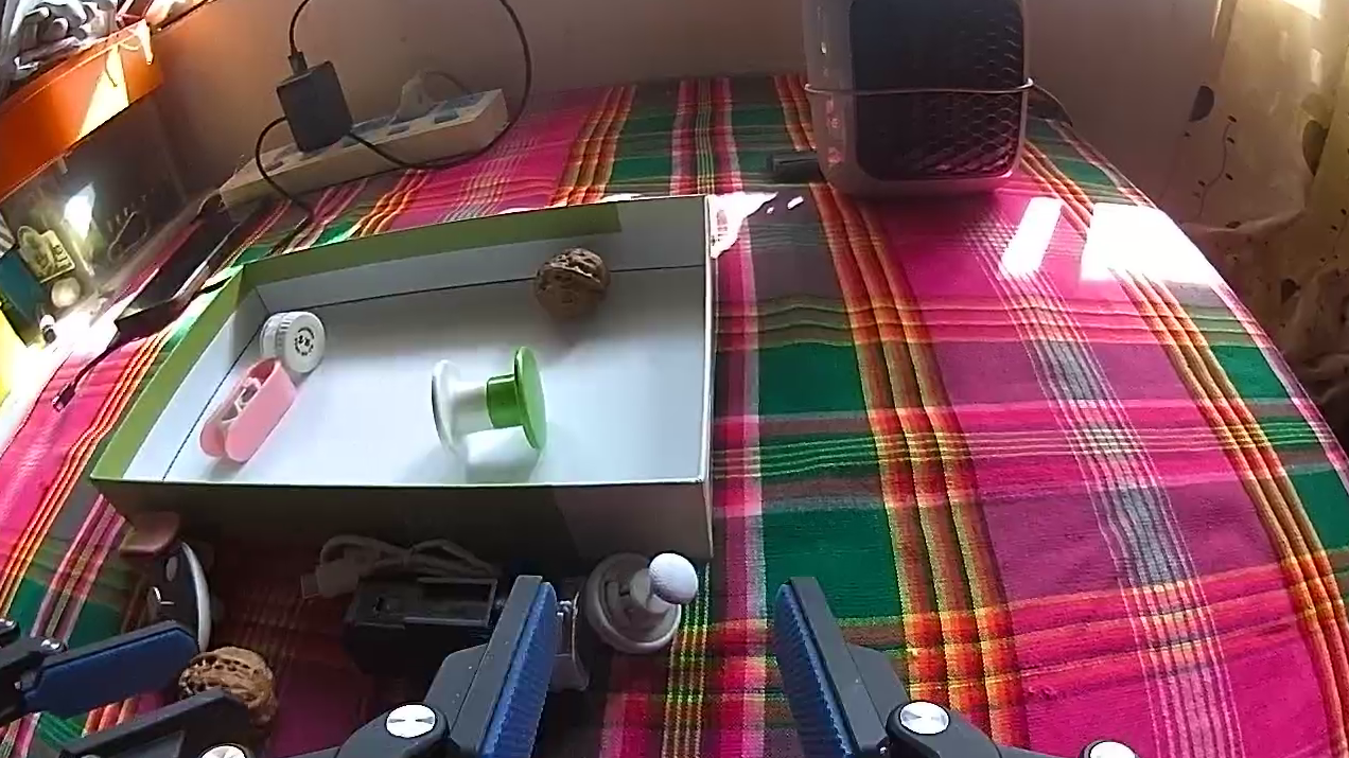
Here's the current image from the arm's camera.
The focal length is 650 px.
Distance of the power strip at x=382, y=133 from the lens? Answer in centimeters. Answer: 43.2cm.
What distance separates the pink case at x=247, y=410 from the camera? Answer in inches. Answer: 8.9in.
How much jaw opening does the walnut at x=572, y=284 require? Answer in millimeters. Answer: 30mm.
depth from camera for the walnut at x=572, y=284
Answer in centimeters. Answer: 24.4cm.
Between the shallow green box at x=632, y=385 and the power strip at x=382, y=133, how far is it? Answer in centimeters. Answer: 35.7cm.
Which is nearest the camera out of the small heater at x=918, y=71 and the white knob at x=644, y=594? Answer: The white knob.
